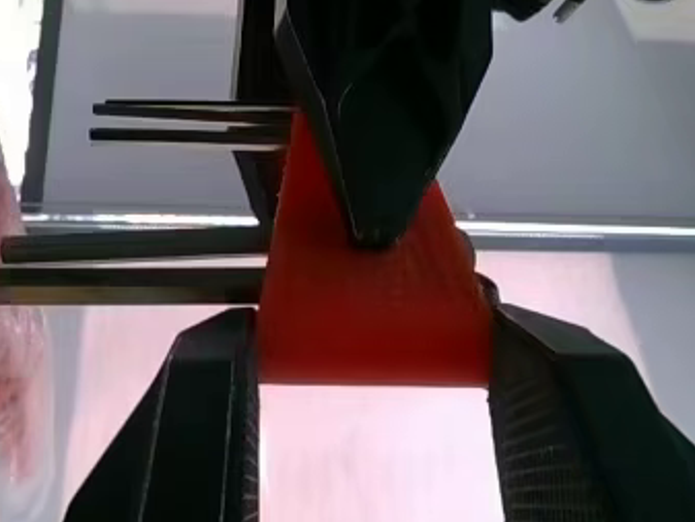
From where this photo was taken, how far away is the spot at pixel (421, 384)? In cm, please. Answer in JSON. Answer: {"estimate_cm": 9.5}
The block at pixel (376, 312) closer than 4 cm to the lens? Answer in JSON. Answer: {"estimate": false}
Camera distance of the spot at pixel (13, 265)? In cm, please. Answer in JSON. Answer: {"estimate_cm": 10.8}
